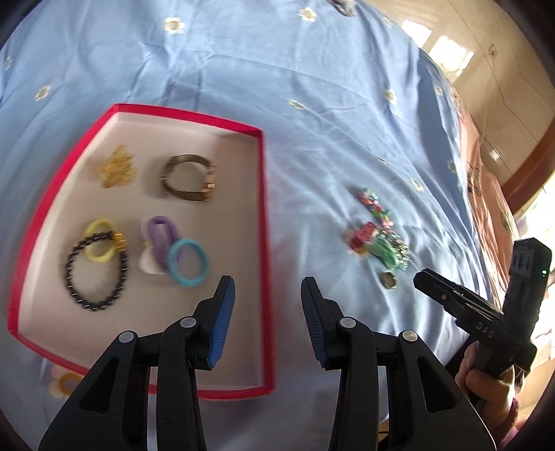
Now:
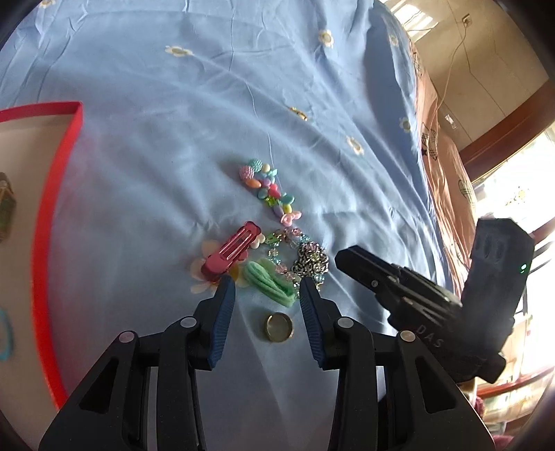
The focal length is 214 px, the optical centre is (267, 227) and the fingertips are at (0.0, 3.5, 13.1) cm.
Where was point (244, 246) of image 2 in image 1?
[368, 234]
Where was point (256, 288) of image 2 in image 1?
[376, 257]
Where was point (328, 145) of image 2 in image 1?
[403, 183]
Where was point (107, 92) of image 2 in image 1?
[265, 126]
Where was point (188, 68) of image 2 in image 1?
[311, 120]
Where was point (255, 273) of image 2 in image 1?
[375, 249]
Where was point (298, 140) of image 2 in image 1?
[384, 178]
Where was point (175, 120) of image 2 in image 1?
[318, 157]
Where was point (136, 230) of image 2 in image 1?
[314, 216]
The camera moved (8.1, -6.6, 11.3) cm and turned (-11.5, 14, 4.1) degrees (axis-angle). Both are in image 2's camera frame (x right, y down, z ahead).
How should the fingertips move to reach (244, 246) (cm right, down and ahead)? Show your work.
Same point in image 1: (368, 234)
Lens distortion: too large to triangulate
Depth by eye ≈ 15.8 cm
Right of the camera = (x − centre x) × depth / focal length = (244 − 267) × 15.8 / 214 = -1.7 cm
Down from the camera = (y − centre y) × depth / focal length = (246 − 227) × 15.8 / 214 = 1.4 cm
From the fingertips = (right, down, depth) − fingertips = (-1.7, 1.4, 15.8) − (0.0, 3.5, 13.1) = (-1.7, -2.1, 2.7) cm
Would closing now pinch that exact spot? no
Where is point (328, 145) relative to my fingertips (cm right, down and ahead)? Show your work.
Same point in image 1: (403, 183)
Lens distortion: too large to triangulate
Depth by eye ≈ 26.0 cm
Right of the camera ≈ 8.1 cm
Down from the camera ≈ -10.9 cm
From the fingertips = (right, down, depth) − fingertips = (8.1, -10.9, 26.0) − (0.0, 3.5, 13.1) = (8.1, -14.4, 12.9) cm
Would closing now pinch that exact spot? no
